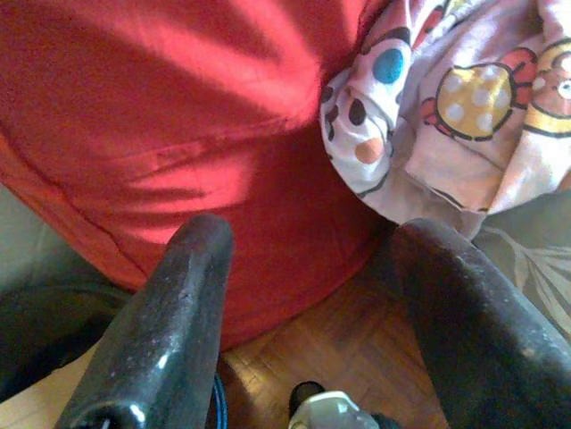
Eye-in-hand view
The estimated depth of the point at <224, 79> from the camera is 19 cm.
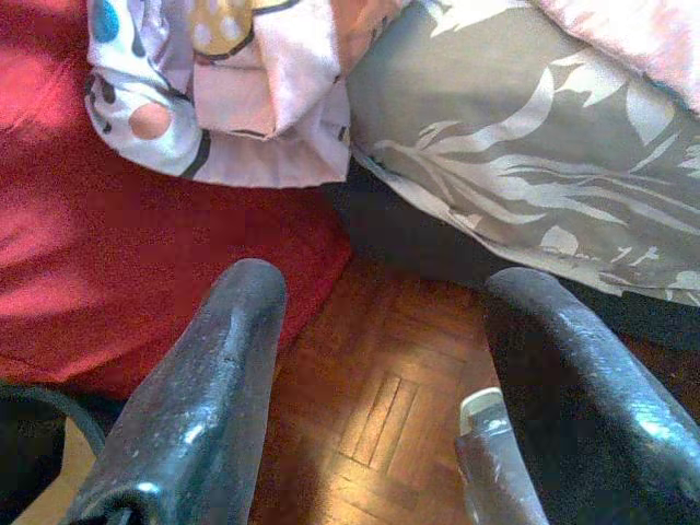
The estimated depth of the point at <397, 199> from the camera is 44 cm.
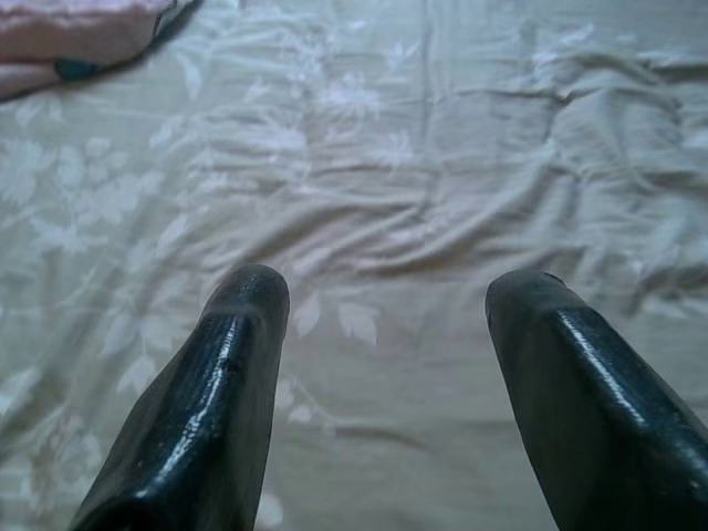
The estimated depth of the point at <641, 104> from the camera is 51 cm.
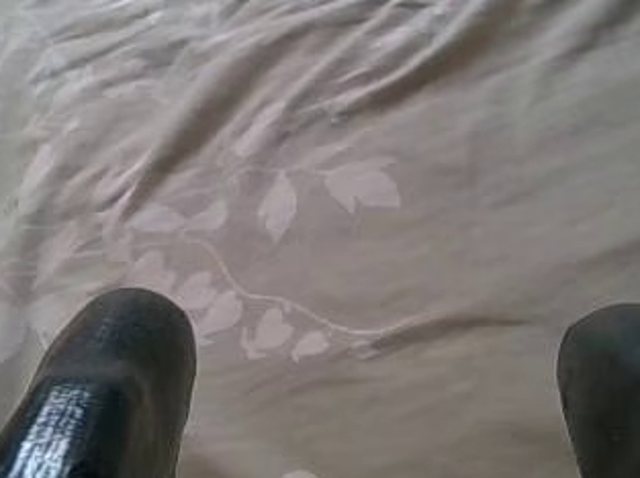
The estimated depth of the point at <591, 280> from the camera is 32 cm.
